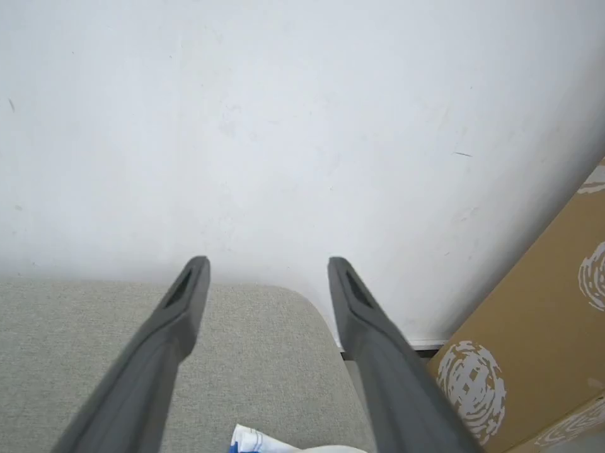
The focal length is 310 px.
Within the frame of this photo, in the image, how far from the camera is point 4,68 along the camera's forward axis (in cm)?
29.9

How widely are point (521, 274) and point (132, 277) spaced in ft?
2.418

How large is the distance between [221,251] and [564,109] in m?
0.604

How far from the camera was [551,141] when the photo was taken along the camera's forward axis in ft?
1.825

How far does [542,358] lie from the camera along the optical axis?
59.4 centimetres

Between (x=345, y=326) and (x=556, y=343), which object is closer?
(x=345, y=326)

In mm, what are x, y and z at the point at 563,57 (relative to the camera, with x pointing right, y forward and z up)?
(375, 465, 244)

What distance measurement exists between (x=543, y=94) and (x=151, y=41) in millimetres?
559

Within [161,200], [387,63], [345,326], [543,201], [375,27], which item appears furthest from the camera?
[543,201]

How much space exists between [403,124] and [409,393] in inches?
18.04

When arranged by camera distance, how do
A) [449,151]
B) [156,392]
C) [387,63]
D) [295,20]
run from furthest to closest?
[449,151] → [387,63] → [295,20] → [156,392]

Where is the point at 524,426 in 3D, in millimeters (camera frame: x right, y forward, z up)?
(422, 614, -382)

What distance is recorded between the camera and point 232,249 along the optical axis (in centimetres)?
52.9

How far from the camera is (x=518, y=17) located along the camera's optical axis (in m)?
0.414

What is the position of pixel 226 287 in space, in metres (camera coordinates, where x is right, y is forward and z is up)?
(-0.112, 0.451, -0.089)

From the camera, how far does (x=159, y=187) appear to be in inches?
16.92

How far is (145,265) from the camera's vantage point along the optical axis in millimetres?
506

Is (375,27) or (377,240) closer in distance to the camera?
(375,27)

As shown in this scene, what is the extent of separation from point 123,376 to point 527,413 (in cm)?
78.6

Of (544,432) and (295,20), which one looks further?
(544,432)

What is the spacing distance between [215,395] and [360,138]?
38.0 cm

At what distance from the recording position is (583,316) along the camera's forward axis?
0.538m

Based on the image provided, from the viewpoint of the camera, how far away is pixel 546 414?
1.895 ft
